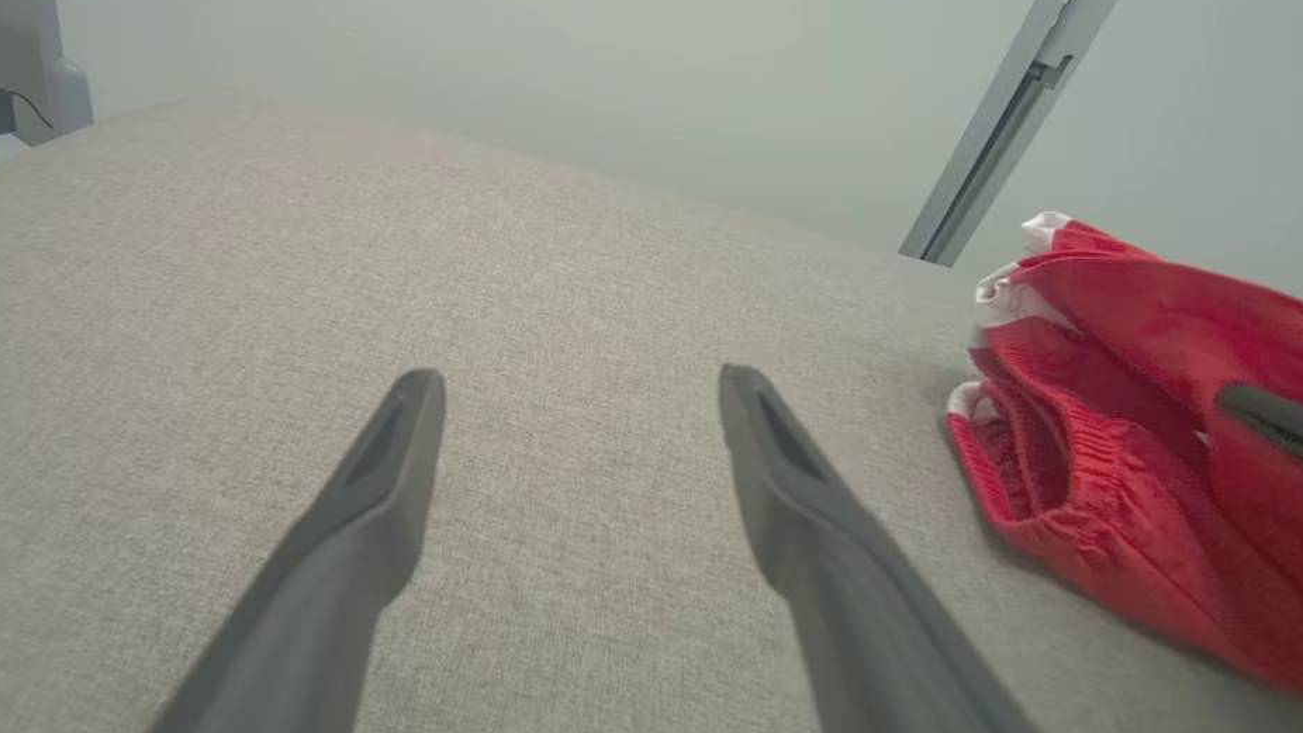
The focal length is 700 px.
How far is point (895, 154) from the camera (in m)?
0.742
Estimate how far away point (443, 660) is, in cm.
18.0
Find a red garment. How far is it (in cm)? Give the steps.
Pixel: (1203, 531)
Edge pixels: (1165, 632), (1283, 295)
Size in pixels = sqrt((1283 - 1165)^2 + (632 - 295)^2) = 357 px
True size: about 11.7 cm
Distance from the camera = focal length * true size / size in pixels = 700 * 11.7 / 357 = 22.9 cm
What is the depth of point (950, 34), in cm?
67.2
